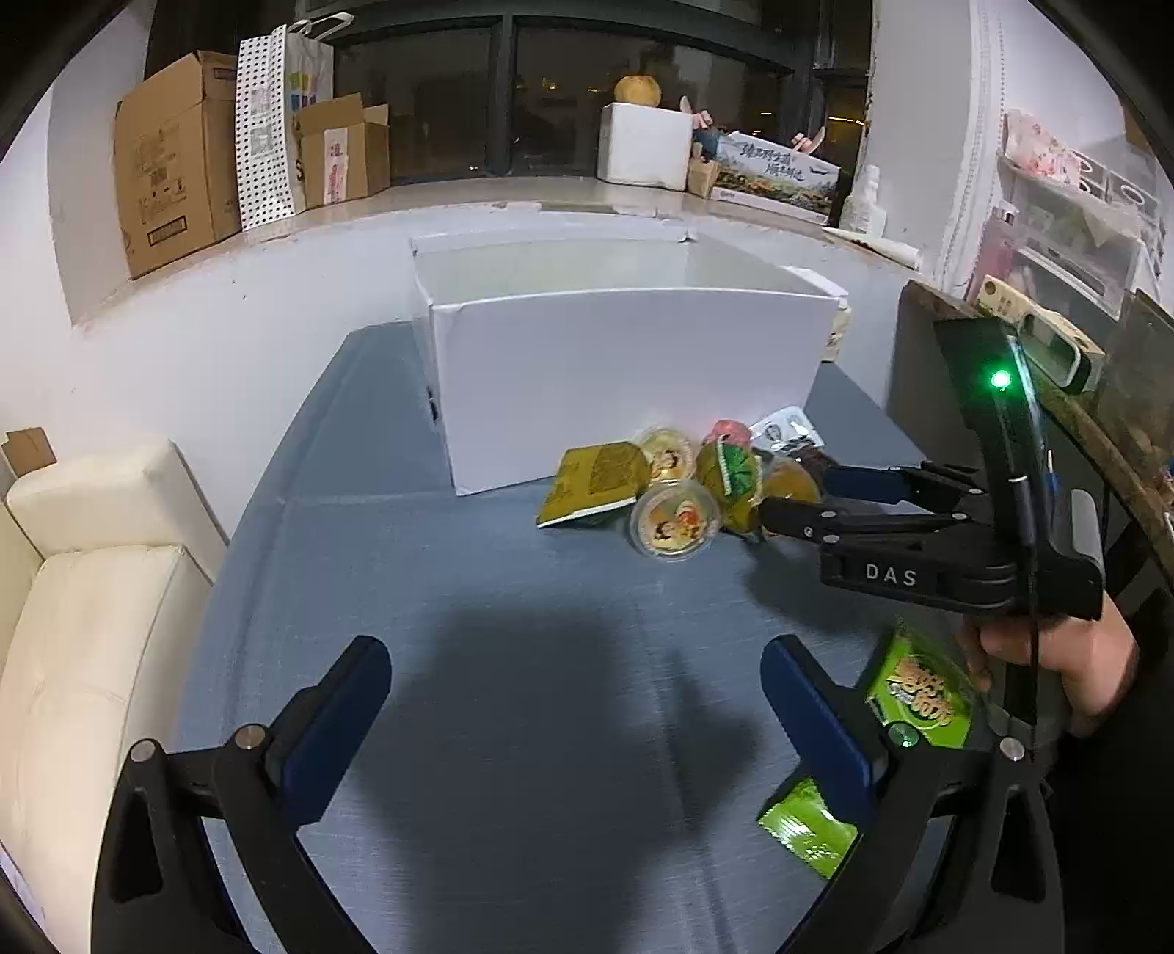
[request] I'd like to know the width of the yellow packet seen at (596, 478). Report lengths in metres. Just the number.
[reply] 0.054
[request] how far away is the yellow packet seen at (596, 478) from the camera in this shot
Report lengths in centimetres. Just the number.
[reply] 23.5
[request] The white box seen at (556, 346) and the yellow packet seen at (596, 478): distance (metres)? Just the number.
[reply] 0.072
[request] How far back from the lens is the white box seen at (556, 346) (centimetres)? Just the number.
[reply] 21.8
